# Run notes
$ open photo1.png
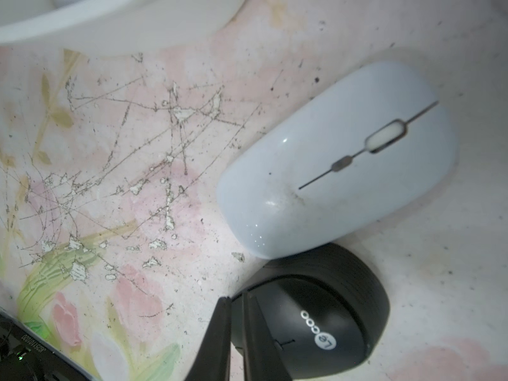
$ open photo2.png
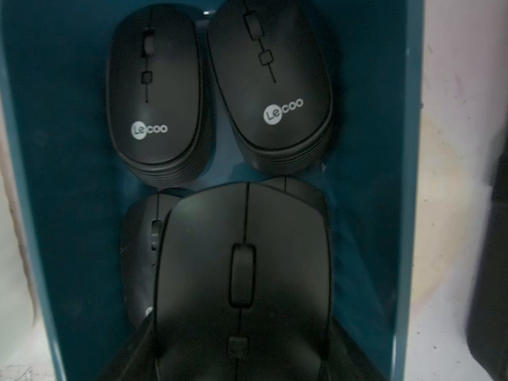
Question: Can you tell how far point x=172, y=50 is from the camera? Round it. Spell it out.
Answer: twelve centimetres

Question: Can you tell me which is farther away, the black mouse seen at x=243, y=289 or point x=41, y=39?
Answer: point x=41, y=39

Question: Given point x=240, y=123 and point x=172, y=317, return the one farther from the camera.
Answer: point x=240, y=123

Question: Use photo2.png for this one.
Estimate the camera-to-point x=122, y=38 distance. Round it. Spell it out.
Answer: twelve centimetres

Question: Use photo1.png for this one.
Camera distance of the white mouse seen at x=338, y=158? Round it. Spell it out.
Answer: nine centimetres

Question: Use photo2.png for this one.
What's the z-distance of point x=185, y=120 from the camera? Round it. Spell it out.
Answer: twelve centimetres

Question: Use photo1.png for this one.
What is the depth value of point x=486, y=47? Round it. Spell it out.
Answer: nine centimetres

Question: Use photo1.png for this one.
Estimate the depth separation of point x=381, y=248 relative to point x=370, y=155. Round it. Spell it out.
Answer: three centimetres

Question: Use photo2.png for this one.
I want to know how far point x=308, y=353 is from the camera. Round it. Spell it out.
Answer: seven centimetres

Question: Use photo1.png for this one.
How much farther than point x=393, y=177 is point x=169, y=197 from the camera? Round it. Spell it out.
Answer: six centimetres

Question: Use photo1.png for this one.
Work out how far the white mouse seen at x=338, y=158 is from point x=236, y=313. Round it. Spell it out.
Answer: ten centimetres

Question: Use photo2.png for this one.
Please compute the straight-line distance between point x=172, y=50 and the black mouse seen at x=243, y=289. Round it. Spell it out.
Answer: twelve centimetres

